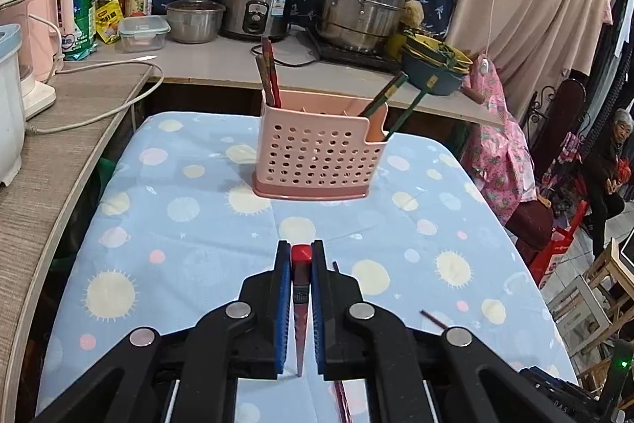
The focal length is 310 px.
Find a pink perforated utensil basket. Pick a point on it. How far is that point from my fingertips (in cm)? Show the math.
Where the fingertips would meet: pixel (299, 248), depth ≈ 13.1 cm
Pink perforated utensil basket: pixel (318, 150), depth ≈ 42.9 cm
Ahead = object depth - fingertip depth = 42.9 - 13.1 = 29.8 cm
Right of the fingertips ≈ 2.4 cm
Down from the fingertips ≈ -5.6 cm
Total distance = sqrt(ahead^2 + right^2 + down^2) = sqrt(29.8^2 + 2.4^2 + (-5.6)^2) = 30.4 cm
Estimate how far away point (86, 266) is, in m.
0.302
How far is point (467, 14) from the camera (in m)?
1.075
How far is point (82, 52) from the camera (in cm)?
64.6
